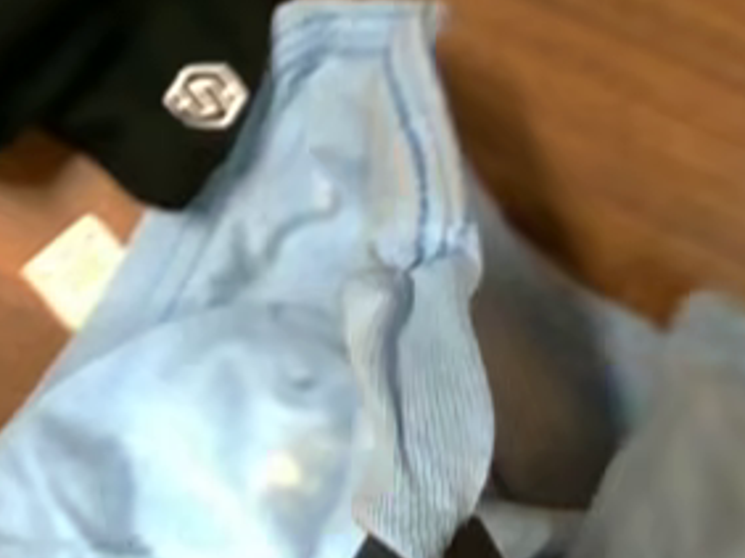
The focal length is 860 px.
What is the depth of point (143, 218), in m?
0.243
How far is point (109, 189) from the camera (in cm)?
24.3
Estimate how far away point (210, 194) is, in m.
0.239
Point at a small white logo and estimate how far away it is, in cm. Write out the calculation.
Location: (204, 99)
Edge pixels: (165, 96), (247, 96)
Size in the image = 247 - 165 = 82 px
True size: about 2.1 cm
Distance = focal length * true size / size in the image = 860 * 2.1 / 82 = 22.0 cm
